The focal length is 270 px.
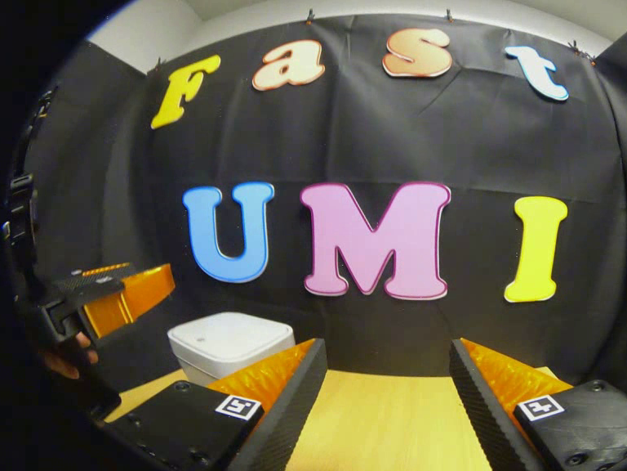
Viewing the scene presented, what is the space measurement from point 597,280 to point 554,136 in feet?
1.571

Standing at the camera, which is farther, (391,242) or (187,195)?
(187,195)

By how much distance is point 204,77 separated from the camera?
72.5cm

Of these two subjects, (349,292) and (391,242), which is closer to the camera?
(391,242)

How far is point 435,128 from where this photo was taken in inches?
20.50

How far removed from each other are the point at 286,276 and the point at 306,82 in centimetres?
61.4

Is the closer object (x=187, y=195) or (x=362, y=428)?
(x=362, y=428)

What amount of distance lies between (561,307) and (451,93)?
2.365ft

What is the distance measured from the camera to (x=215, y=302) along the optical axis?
770 mm

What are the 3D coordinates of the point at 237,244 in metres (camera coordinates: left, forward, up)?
(0.214, 0.706, -0.029)

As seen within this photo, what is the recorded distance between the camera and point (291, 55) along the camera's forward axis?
659 millimetres

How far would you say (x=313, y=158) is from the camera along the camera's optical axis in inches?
24.56

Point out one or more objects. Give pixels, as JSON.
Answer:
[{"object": "counter", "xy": [378, 441]}]

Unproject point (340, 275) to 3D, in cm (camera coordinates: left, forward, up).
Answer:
(-6.2, 61.9, -10.8)

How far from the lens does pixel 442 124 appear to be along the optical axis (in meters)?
0.514

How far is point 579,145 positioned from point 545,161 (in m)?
0.159

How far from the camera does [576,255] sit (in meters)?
0.405

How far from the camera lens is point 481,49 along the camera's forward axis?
18.41 inches
